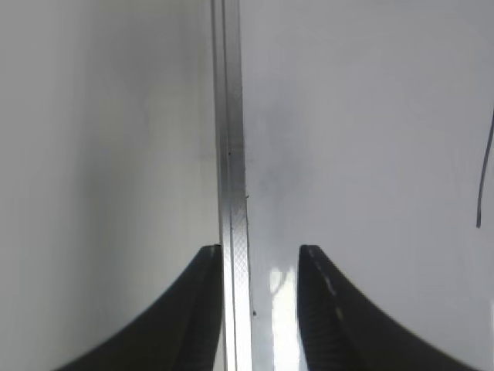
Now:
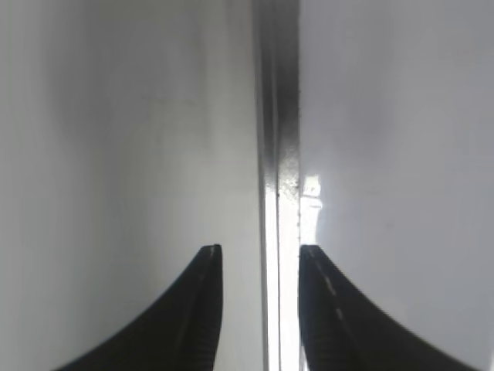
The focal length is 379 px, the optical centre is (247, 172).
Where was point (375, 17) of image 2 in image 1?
[282, 45]
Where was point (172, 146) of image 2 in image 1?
[153, 129]
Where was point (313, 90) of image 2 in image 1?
[248, 89]
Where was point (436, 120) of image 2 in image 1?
[329, 107]
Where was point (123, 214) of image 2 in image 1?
[114, 180]
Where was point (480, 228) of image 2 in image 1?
[371, 182]
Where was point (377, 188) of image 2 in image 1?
[296, 154]
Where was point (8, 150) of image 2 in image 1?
[34, 133]
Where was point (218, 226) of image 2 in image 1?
[186, 187]
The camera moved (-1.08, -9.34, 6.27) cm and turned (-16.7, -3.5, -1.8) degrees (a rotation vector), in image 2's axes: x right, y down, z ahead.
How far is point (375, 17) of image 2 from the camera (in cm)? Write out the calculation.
Match in image 1: (282, 45)
Lens distortion: small
Without the rotation = (282, 45) rotated by (16.7, 3.5, 1.8) degrees = (320, -96)
Disparity in y = -96 − 17 = -113 px
Pixels from centre = -96 − 172 = -268 px
Depth = (focal length × move down − pixels from centre × move ahead) ÷ disparity = (379 × (-9.34) − (-268) × 6.27) ÷ (-113) = (-3539.86 − (-1680.36)) ÷ (-113) = -1859.5 ÷ (-113) = 16.5 cm
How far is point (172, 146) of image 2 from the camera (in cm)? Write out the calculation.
Match in image 1: (153, 129)
Lens distortion: small
Without the rotation = (153, 129) rotated by (16.7, 3.5, 1.8) degrees = (174, 8)
Disparity in y = 8 − 146 = -138 px
Pixels from centre = 8 − 172 = -164 px
Depth = (focal length × move down − pixels from centre × move ahead) ÷ disparity = (379 × (-9.34) − (-164) × 6.27) ÷ (-138) = (-3539.86 − (-1028.28)) ÷ (-138) = -2511.58 ÷ (-138) = 18.2 cm
